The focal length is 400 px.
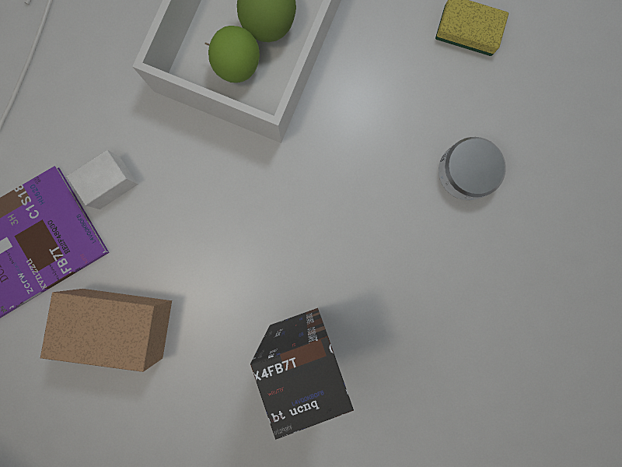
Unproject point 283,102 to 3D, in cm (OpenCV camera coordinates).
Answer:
(-3.5, -16.7, 50.9)

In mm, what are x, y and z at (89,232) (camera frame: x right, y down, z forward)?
(-308, -2, 555)

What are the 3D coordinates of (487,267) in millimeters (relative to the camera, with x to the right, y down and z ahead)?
(253, 49, 575)

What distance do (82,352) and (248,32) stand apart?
1.501 feet

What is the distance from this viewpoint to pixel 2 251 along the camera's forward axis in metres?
0.550

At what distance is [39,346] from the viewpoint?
21.76 inches

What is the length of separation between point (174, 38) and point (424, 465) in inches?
27.09

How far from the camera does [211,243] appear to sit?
0.568m

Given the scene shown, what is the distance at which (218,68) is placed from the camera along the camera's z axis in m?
0.532

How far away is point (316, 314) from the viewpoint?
1.661 ft

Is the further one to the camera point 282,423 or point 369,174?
point 369,174

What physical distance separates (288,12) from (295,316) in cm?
40.8

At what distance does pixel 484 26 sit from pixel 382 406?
560 millimetres

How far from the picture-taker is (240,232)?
57.0 centimetres

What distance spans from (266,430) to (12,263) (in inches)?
16.44

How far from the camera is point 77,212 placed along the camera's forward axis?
556mm

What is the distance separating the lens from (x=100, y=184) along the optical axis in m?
0.531

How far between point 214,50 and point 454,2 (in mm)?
351

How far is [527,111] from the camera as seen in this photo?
0.593 m

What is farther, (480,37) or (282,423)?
(480,37)
